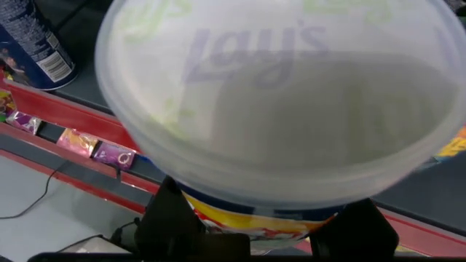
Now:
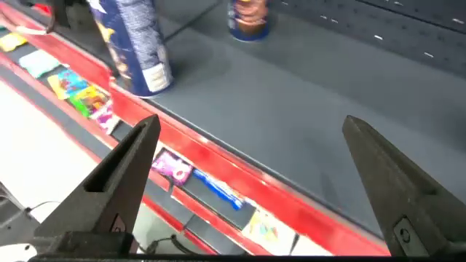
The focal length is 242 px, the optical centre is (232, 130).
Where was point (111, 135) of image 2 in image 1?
[38, 135]
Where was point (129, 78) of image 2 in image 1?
[23, 71]
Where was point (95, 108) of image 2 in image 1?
[11, 110]
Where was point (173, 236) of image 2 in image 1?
[136, 218]
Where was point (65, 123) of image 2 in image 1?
out of view
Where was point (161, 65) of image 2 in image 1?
[57, 54]
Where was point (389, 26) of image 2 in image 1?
out of view
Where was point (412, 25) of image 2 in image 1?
out of view
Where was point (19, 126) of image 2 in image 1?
out of view
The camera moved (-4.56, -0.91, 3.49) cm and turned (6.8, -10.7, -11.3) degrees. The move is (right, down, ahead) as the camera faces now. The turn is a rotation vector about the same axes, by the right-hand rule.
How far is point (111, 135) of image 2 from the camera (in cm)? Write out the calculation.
Same point in image 1: (38, 135)
Lens distortion: small
Corrected for the turn = (38, 135) rotated by (-6.8, 10.7, 11.3) degrees = (103, 132)
Parallax in x = 103 - 111 = -8 px, too small to triangulate
Depth: about 77.3 cm
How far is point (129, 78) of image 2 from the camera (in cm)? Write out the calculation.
Same point in image 1: (23, 71)
Lens distortion: small
Corrected for the turn = (23, 71) rotated by (-6.8, 10.7, 11.3) degrees = (106, 76)
Parallax in x = 106 - 129 = -23 px
Pixels from centre = 106 - 232 = -126 px
Depth = (focal length * move right - pixels from centre * move ahead) / parallax = (242 * (-4.56) - (-126) * 3.49) / (-23) = (-1103.52 - (-439.74)) / (-23) = -663.78 / (-23) = 28.9 cm
